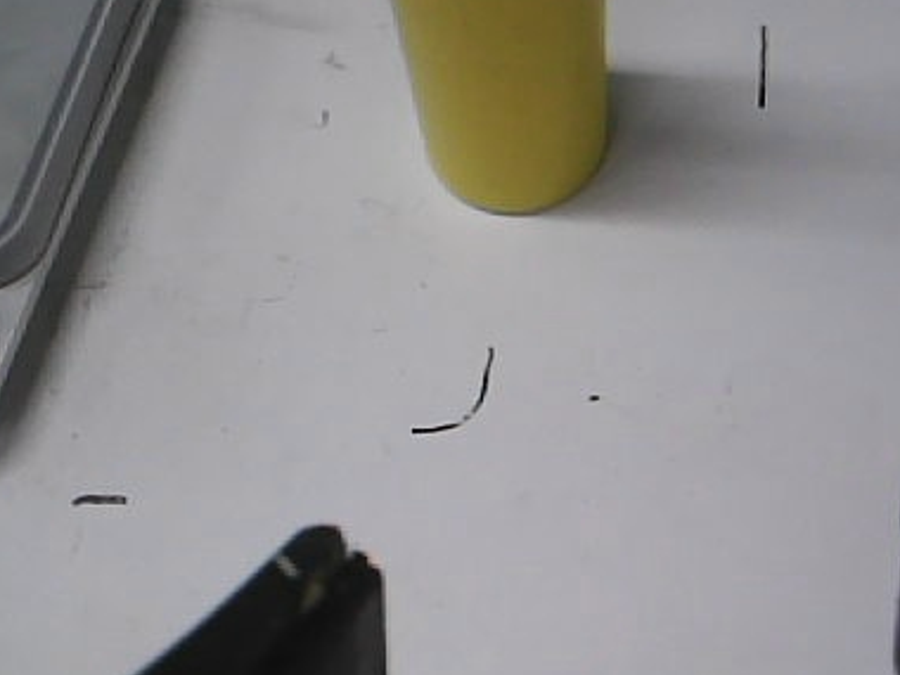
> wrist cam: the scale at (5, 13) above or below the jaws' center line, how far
Up 19 millimetres
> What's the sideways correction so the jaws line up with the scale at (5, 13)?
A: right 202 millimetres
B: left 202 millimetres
B: left 202 millimetres
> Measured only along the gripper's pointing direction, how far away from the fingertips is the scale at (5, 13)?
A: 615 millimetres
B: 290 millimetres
B: 290 millimetres
